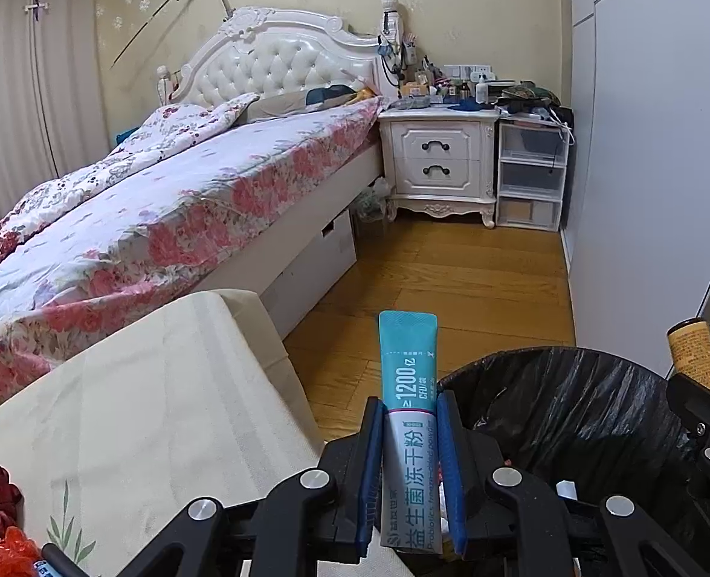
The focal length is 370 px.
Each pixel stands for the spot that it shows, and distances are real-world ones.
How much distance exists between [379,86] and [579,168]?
3.690 feet

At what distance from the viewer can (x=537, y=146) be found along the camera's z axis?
1.419m

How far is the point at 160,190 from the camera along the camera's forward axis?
2.699 feet

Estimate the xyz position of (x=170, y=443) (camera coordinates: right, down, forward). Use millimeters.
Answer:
(-111, 86, 184)

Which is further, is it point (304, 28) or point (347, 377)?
point (304, 28)

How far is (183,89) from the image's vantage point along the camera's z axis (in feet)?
7.347

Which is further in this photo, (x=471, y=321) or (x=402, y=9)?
(x=402, y=9)

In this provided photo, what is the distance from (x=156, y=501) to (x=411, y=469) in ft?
0.483

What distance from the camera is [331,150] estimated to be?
1.264 meters

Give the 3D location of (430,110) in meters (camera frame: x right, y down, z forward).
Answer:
(0.315, -0.810, 1.519)

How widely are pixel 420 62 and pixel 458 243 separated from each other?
102.6cm

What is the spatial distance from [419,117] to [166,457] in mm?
1609

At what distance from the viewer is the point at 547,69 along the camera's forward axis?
1476mm

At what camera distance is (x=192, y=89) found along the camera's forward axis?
2.211 m

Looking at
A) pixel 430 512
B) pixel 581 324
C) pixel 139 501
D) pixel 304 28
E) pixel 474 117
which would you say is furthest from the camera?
pixel 304 28

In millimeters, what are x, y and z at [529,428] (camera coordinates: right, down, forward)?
(145, 118, 270)

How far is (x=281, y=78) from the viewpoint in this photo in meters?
1.950

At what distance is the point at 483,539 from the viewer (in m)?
0.056

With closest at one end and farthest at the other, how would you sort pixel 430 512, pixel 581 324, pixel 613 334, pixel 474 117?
pixel 430 512
pixel 613 334
pixel 581 324
pixel 474 117

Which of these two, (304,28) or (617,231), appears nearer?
(617,231)

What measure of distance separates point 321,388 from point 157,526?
90.7 centimetres

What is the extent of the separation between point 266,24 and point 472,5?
1.191m

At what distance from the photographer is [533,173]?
1.493 m
